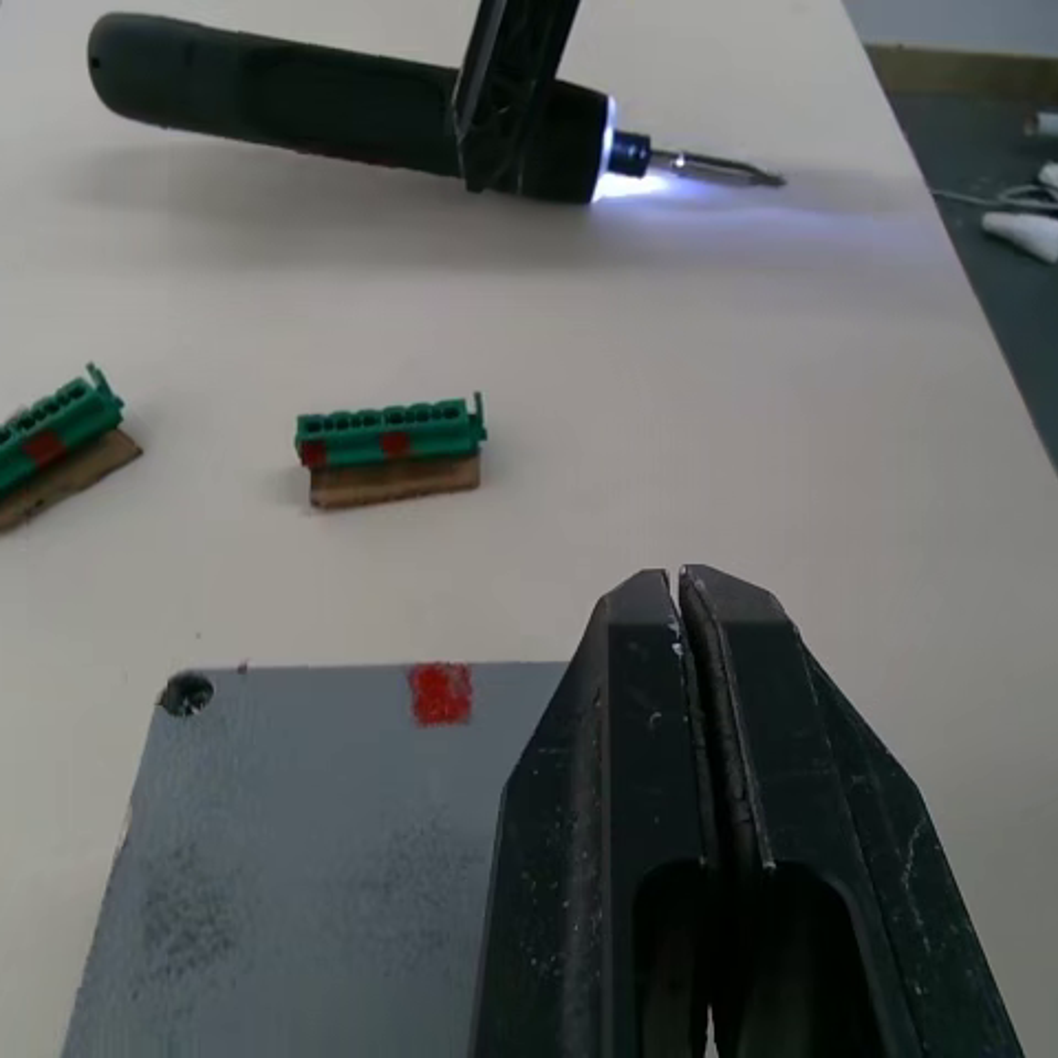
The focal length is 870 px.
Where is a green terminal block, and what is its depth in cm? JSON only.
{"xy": [1, 461], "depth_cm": 20.1}
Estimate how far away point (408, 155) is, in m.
0.270
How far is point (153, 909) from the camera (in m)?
0.109
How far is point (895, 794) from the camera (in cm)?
6.3
